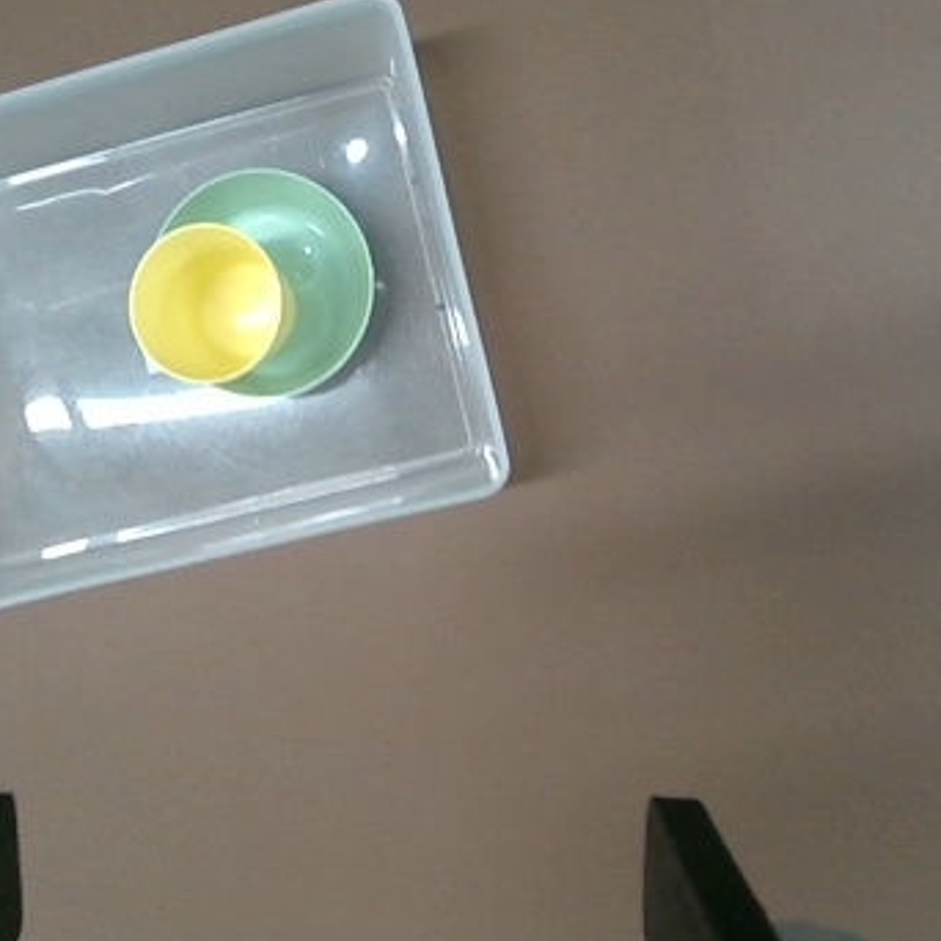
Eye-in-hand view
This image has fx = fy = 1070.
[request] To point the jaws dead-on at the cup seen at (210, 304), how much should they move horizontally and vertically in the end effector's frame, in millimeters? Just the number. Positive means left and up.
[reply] (89, 109)
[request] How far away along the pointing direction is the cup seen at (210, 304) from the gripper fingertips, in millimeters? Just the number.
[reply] 405
